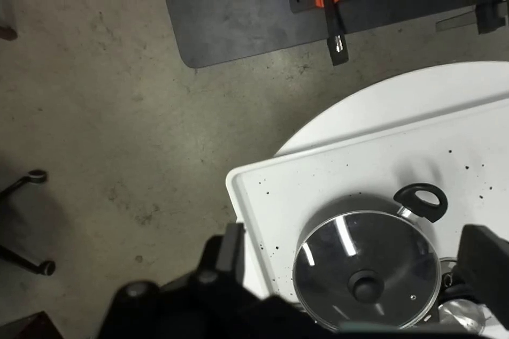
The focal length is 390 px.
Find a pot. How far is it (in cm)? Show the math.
Location: (367, 277)
Edges: (295, 258), (437, 255)
Size in the image = √((437 − 295)² + (258 − 255)²) = 142 px
Real size ≈ 23.8 cm
Distance from the camera = focal length × real size / size in the image = 390 × 23.8 / 142 = 65.4 cm
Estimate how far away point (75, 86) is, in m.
1.514
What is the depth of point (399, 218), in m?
0.633
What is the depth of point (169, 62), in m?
1.441
